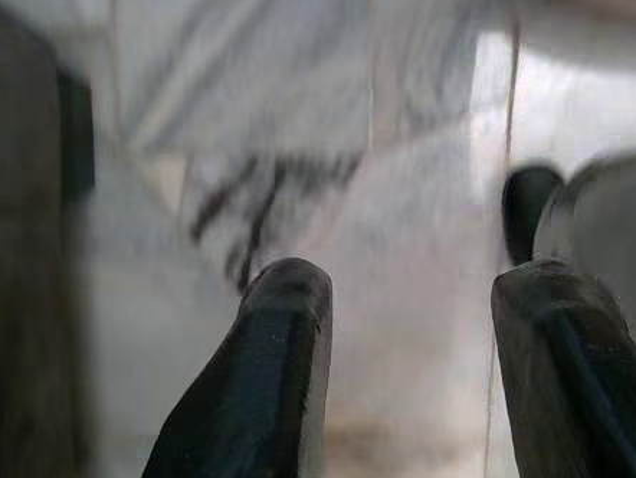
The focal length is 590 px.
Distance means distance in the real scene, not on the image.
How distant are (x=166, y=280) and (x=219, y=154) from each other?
156mm

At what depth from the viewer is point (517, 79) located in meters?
0.571

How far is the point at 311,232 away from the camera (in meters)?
0.635

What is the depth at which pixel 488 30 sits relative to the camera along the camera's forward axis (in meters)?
0.572

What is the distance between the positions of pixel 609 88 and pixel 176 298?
1.683 ft

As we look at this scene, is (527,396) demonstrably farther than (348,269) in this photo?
No

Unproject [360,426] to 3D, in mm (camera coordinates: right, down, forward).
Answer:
(48, 210, 647)

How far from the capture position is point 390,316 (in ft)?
2.051

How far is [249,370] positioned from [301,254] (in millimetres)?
574

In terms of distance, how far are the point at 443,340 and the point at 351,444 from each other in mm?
160

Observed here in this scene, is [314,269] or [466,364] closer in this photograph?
[314,269]

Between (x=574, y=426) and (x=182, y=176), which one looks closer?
(x=574, y=426)

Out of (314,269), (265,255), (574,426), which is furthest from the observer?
(265,255)

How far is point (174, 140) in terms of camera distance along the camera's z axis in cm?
65.8

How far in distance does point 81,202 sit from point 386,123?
359mm

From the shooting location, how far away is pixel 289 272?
0.307 ft

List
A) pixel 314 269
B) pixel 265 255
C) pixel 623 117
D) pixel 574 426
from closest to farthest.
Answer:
pixel 574 426 → pixel 314 269 → pixel 623 117 → pixel 265 255

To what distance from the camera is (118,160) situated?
676 millimetres

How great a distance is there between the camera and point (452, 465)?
628mm

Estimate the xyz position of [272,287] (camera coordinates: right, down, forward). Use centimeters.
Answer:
(-0.7, 0.7, 8.8)

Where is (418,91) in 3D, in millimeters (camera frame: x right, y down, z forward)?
(103, -151, 594)

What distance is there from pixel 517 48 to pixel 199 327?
455 millimetres

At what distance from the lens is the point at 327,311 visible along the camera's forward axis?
0.088 meters
